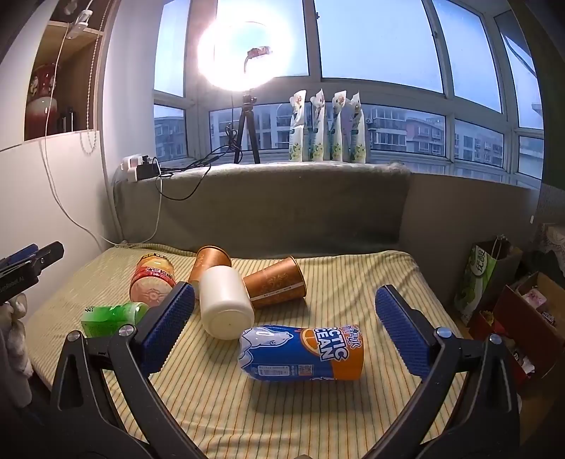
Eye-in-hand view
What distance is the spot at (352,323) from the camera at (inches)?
10.8 in
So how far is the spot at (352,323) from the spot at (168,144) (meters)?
1.185 m
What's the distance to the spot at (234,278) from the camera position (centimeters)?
29.8 cm
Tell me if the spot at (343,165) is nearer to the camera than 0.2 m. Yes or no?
No
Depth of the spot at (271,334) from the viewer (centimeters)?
19.5 cm
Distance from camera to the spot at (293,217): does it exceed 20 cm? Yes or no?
Yes
